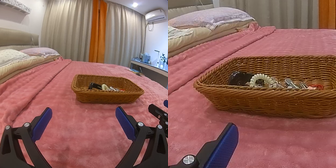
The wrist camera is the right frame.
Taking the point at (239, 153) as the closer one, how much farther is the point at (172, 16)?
102.0 cm.
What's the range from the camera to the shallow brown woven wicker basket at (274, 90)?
Around 23.3 cm.
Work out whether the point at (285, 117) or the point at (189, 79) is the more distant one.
The point at (189, 79) is further away.
